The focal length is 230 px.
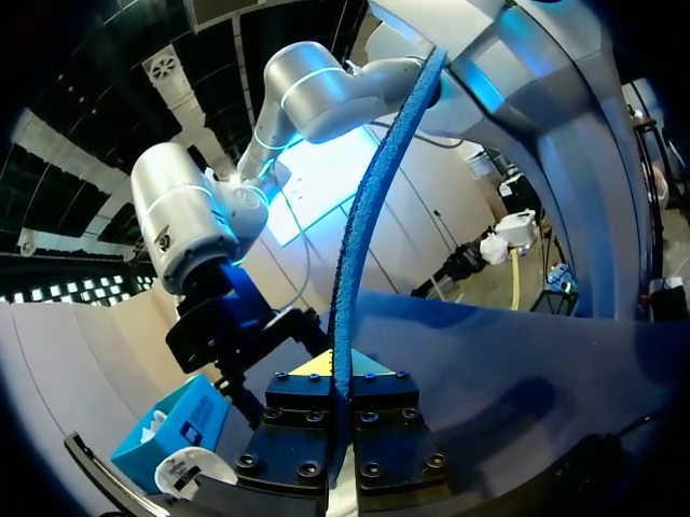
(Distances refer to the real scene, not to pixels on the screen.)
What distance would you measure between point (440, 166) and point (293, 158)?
65.26 inches

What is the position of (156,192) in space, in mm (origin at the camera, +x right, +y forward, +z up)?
(-202, 176, 78)

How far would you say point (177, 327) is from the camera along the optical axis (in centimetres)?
12.3

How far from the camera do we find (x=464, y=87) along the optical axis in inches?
11.34

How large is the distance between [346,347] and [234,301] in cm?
11.6

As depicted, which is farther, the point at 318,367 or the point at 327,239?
the point at 327,239

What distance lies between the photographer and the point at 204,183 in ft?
0.722

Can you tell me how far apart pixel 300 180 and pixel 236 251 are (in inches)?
60.05

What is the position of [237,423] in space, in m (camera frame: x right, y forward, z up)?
(-0.269, 0.430, -0.409)

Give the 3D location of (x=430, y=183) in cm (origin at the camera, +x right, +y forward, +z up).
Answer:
(95.9, 225.7, 87.9)

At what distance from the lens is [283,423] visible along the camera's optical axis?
0.062 m

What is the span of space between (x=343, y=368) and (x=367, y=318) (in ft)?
1.866

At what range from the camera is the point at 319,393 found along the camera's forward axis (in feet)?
0.236

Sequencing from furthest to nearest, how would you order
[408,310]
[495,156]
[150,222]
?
[495,156] → [408,310] → [150,222]

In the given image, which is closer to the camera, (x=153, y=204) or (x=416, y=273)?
(x=153, y=204)

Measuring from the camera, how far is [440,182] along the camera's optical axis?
7.433 ft

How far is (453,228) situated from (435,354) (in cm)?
232.8

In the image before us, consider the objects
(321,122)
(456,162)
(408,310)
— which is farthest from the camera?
(456,162)

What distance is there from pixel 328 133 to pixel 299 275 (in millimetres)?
1975

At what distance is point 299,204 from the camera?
5.414 ft

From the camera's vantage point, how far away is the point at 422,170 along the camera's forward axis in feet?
7.346

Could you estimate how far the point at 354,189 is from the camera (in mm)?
1586

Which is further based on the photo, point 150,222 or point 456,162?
point 456,162
